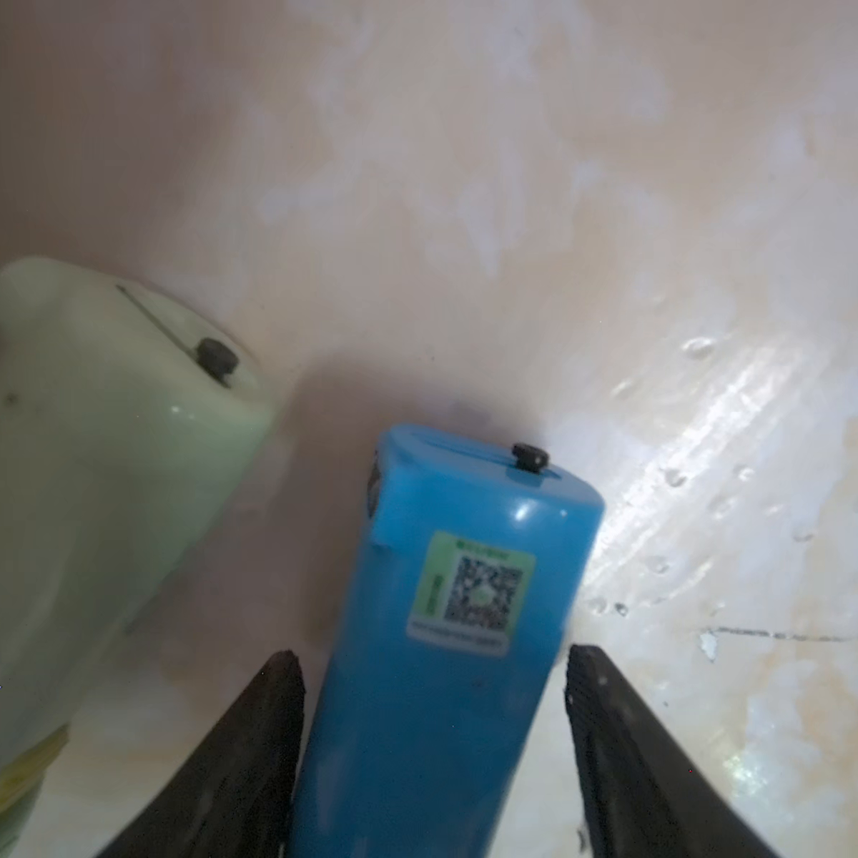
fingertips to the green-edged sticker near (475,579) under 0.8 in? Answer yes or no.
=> No.
